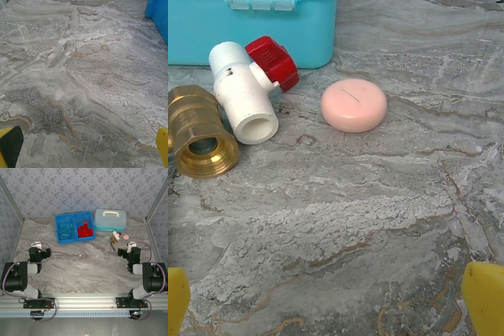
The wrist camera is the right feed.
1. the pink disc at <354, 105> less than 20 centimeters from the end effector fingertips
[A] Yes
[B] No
A
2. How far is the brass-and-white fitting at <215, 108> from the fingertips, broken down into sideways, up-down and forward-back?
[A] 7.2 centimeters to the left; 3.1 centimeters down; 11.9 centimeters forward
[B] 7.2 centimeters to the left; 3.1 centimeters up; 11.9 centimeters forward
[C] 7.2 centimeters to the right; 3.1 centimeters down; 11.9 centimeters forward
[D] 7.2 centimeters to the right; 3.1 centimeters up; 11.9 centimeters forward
B
